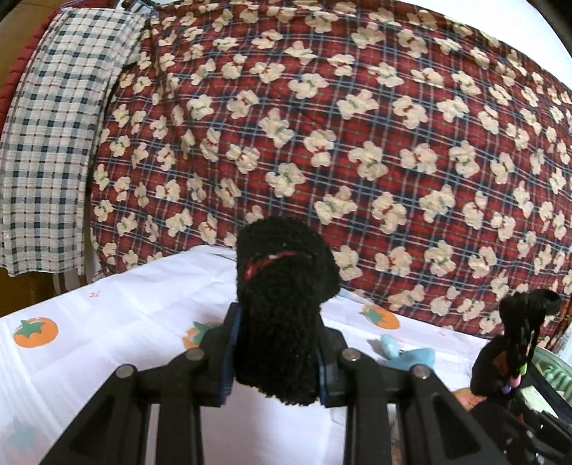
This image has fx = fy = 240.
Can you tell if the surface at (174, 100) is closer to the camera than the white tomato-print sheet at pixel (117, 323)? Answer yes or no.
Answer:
No
